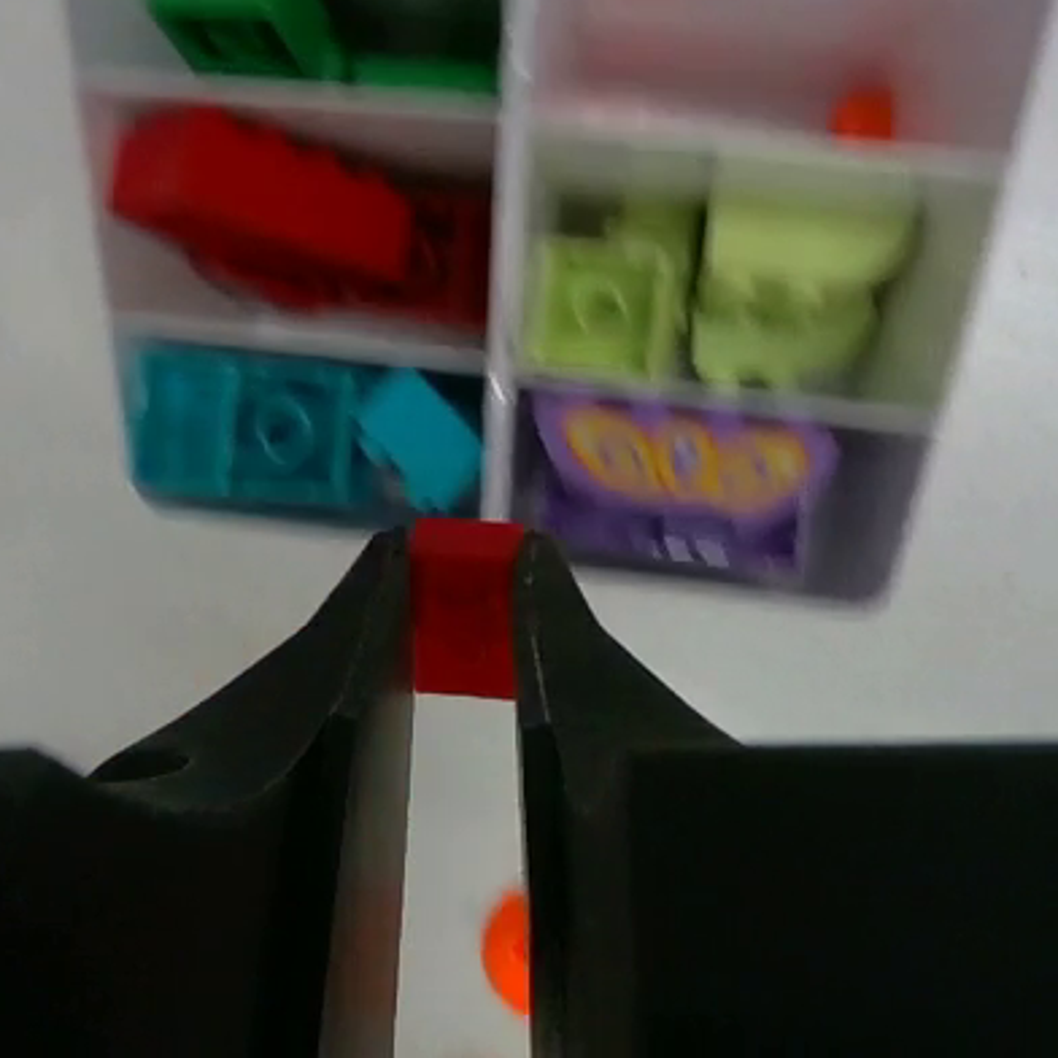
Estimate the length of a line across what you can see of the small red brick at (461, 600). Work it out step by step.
True size ≈ 2.5 cm
Endpoints: (457, 695), (466, 522)
Apparent size = √((466 - 457)² + (695 - 522)²) = 173 px
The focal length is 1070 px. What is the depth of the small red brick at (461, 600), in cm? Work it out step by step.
Depth = focal length × true size / apparent size = 1070 × 2.5 / 173 = 15.5 cm
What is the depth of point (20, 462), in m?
0.349
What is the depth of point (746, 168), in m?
0.221
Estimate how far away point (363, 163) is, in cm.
26.1
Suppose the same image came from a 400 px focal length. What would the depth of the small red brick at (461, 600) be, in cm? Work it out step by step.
Depth = focal length × true size / apparent size = 400 × 2.5 / 173 = 5.8 cm
